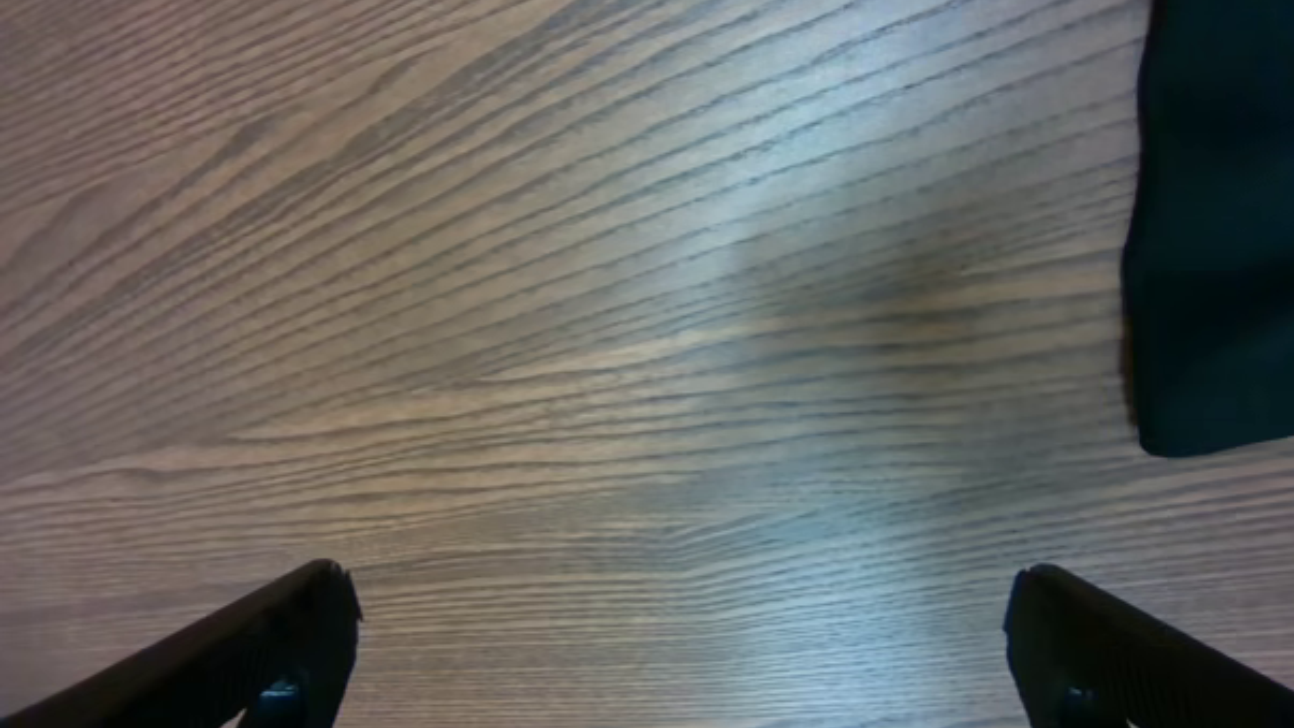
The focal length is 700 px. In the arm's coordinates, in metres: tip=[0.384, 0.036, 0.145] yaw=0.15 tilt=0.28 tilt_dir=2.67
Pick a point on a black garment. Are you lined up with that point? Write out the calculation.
Black garment: pixel (1247, 273)
Going straight down, the gripper lands at: (786, 334)
Offset right in the image ≈ 0.130 m
Offset up in the image ≈ 0.028 m
Image right, in the arm's axes = (cos(yaw), sin(yaw)) = (cos(0.15), sin(0.15)) = (0.989, 0.149)
Image up, in the arm's axes = (-sin(yaw), cos(yaw)) = (-0.149, 0.989)
Move = offset right · image right + offset up · image up = 0.130 · (0.989, 0.149) + 0.028 · (-0.149, 0.989) = (0.124, 0.047) m
New position = tip + move = (0.384, 0.036) + (0.124, 0.047) = (0.508, 0.083) m
Distance to move = √(0.124² + 0.047²) = 0.133 m
Lined up (within 0.02 m)? 0.133 ≥ 0.02, so no
